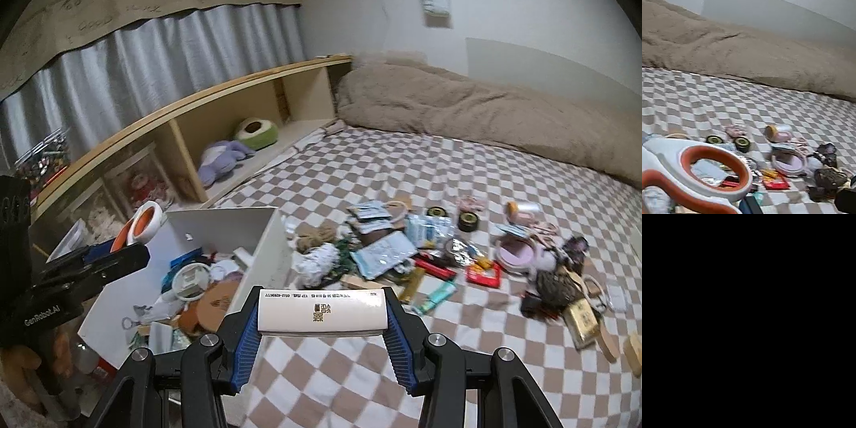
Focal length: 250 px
**Question:** Compute the depth of pixel x=750, y=6 in camera coordinates. (Unit: metres)
**Answer:** Around 1.32 meters.

**Question:** Does the brown blanket at x=728, y=54 appear deeper in the image than pixel x=768, y=23?
**Answer:** No.

**Question:** From where the camera is, is pixel x=847, y=67 the more distant one compared to pixel x=764, y=103?
**Answer:** Yes.

**Question:** Please tell me whether pixel x=809, y=169 or pixel x=740, y=52 is farther from the camera.
**Answer:** Pixel x=740, y=52, I'd say.

**Question:** Tell me the distance between the camera and pixel x=754, y=19. (Unit: metres)
**Answer:** The depth is 1.35 meters.

